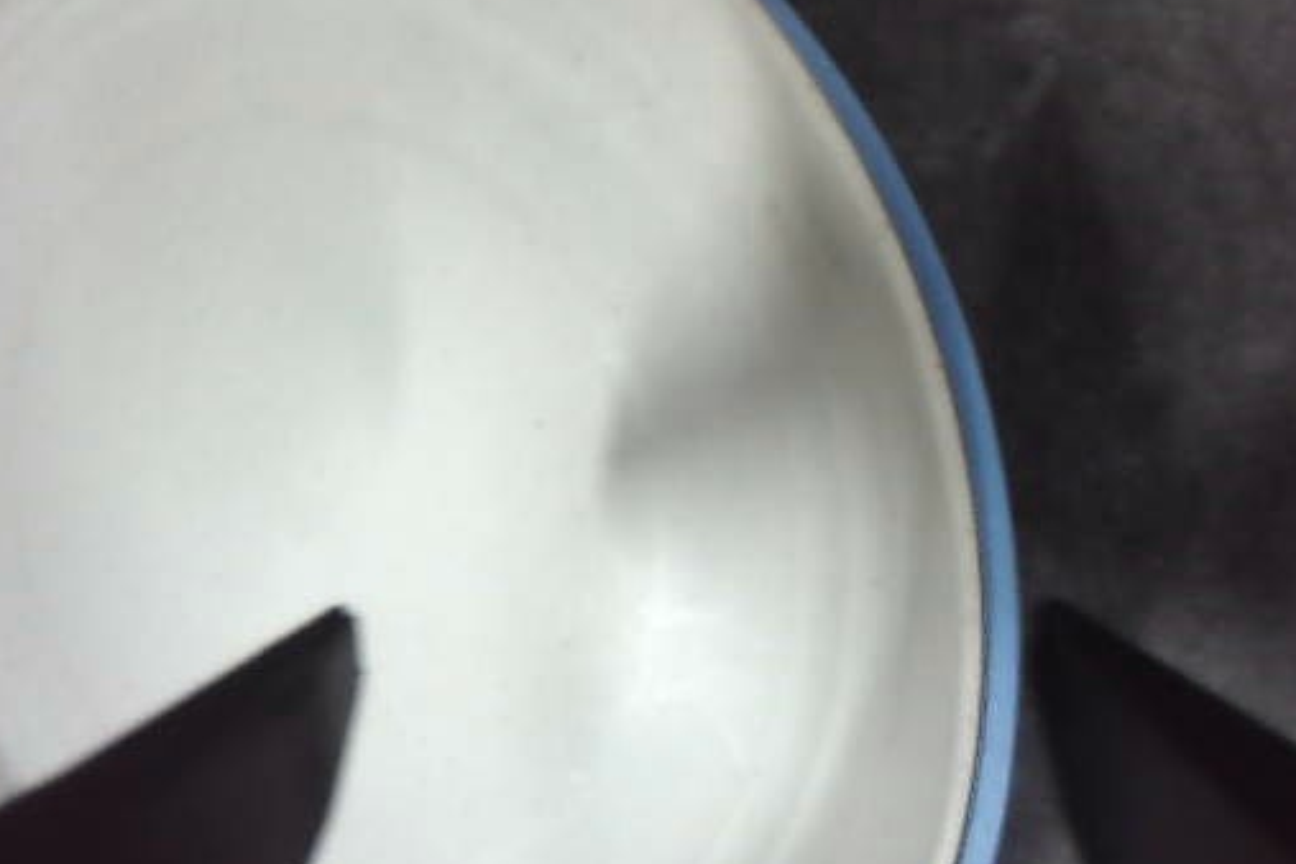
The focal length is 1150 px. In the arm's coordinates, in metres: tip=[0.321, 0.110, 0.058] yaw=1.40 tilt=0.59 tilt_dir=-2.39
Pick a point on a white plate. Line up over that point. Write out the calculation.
White plate: at (369, 226)
Spot straight below the gripper: (794, 594)
Offset right in the picture ≈ -0.066 m
Offset up in the picture ≈ 0.047 m
Picture right, in the arm's axes = (cos(yaw), sin(yaw)) = (cos(1.40), sin(1.40)) = (0.170, 0.985)
Picture up, in the arm's axes = (-sin(yaw), cos(yaw)) = (-0.985, 0.170)
Move = offset right * picture right + offset up * picture up = -0.066 * (0.170, 0.985) + 0.047 * (-0.985, 0.170) = (-0.058, -0.057) m
New position = tip + move = (0.321, 0.110) + (-0.058, -0.057) = (0.263, 0.053) m
Distance to move = sqrt((-0.058)^2 + (-0.057)^2) = 0.081 m
Already lined up (within 0.02 m)? 0.081 >= 0.02, so no
